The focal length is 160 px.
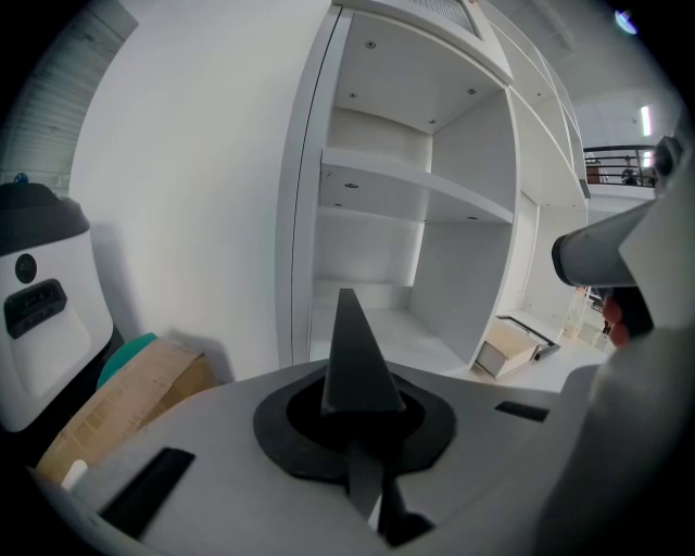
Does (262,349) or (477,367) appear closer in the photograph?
(477,367)

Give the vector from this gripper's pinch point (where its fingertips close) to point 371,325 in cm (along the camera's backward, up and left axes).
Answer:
(-22.6, -4.7, -4.1)

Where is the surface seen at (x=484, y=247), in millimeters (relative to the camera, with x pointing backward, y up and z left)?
(-214, 49, -215)

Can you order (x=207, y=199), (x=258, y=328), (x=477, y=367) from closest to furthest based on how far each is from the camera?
(x=477, y=367) < (x=207, y=199) < (x=258, y=328)

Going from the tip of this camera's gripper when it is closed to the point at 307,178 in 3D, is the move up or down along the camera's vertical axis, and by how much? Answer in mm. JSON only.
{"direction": "up", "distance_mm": 132}

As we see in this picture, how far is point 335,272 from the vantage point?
0.397m

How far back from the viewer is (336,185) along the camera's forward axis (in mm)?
170

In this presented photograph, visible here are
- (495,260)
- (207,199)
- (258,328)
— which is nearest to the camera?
(495,260)

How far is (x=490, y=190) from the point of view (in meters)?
0.195

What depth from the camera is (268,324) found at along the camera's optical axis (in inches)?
15.74

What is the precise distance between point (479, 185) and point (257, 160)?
44.6cm

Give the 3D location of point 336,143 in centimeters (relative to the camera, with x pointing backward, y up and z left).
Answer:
(-30.7, 30.2, 2.8)

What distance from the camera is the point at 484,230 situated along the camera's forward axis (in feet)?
0.696

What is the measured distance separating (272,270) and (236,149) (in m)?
0.304

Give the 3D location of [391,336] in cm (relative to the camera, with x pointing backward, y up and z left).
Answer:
(-30.3, -11.3, -8.3)

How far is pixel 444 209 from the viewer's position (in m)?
0.197

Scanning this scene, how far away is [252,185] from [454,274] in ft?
1.514

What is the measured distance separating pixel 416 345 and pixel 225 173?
54.8 cm

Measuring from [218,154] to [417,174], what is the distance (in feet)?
1.438

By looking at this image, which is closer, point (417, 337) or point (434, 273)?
point (417, 337)

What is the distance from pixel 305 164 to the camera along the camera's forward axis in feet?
0.366

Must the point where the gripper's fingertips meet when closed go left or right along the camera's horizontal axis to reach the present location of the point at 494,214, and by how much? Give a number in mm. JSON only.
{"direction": "right", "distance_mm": 173}

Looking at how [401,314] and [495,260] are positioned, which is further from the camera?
[401,314]

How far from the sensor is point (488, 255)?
0.208 m

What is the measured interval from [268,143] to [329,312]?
411mm

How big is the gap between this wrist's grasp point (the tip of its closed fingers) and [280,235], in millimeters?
109

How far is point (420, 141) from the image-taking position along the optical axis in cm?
32.8
